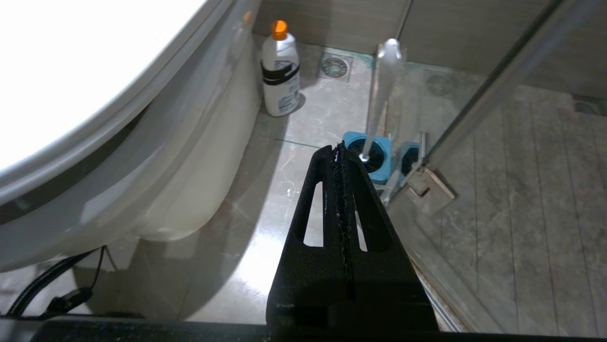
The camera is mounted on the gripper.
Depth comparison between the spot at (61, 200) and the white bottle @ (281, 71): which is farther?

The white bottle @ (281, 71)

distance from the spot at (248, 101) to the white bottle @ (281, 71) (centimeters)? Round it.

Roughly 11 cm

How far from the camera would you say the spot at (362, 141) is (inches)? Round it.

Roughly 24 in

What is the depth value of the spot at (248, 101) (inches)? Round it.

Roughly 28 in

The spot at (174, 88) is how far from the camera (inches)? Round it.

Roughly 13 in

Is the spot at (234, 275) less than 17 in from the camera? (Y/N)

N

